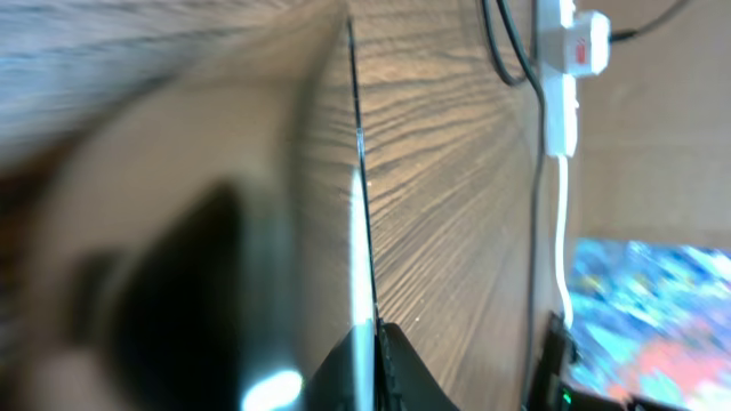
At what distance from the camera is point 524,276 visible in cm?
36.9

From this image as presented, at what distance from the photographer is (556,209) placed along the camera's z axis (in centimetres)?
51.3

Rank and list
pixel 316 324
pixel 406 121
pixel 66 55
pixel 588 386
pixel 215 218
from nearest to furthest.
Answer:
pixel 66 55 < pixel 215 218 < pixel 316 324 < pixel 406 121 < pixel 588 386

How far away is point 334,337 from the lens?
12.4 centimetres

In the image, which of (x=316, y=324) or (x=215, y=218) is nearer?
(x=215, y=218)

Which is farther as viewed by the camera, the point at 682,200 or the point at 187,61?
the point at 682,200

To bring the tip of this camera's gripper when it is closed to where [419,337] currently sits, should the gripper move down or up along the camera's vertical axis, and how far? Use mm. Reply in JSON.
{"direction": "down", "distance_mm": 30}

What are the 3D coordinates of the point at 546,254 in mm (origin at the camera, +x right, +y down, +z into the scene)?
(226, 60, 463)

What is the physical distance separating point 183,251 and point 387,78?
0.331 ft

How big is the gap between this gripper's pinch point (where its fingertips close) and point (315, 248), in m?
0.032

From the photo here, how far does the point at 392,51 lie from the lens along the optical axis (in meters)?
0.147

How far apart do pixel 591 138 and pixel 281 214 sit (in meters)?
0.865

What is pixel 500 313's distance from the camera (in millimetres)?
301

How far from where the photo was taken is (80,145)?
2.51 inches

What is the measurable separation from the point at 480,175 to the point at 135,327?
21.3cm

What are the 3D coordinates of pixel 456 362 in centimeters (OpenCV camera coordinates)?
(5.4, 9.4, 22.3)

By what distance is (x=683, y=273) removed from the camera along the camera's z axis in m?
0.818

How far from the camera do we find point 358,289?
5.29 inches

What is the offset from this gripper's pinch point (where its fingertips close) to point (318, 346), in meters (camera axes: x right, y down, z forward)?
(-0.014, 0.011, 0.022)

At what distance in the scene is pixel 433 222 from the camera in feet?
0.610

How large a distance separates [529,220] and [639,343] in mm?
822

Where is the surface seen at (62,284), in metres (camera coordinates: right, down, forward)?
(-0.052, 0.013, 0.062)

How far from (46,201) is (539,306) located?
480 millimetres

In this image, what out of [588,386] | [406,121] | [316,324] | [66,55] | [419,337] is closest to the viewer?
[66,55]

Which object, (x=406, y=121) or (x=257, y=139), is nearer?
(x=257, y=139)

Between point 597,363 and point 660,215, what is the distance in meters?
0.455

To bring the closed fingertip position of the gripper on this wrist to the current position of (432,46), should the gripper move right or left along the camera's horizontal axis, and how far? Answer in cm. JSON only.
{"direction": "right", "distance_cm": 3.2}
